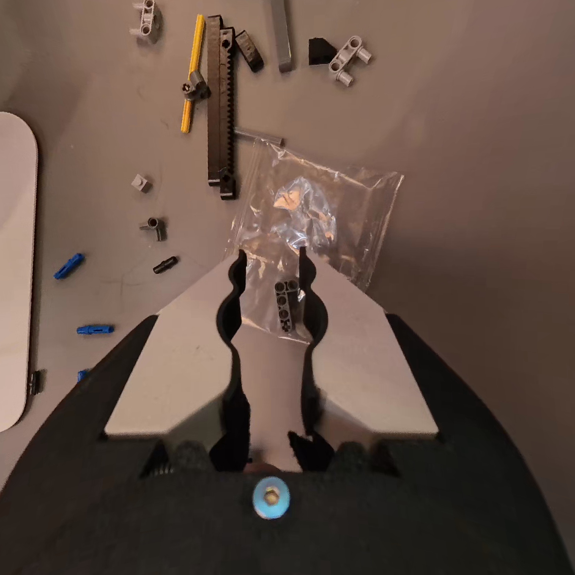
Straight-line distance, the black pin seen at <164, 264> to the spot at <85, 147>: 100 millimetres.
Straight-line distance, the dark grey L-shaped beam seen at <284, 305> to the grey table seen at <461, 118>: 146 millimetres.
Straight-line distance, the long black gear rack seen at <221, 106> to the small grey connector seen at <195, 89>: 17 millimetres.
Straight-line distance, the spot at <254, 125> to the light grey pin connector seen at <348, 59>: 64 millimetres.
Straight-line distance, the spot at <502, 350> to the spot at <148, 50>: 285 millimetres.
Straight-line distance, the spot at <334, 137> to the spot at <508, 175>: 99 millimetres.
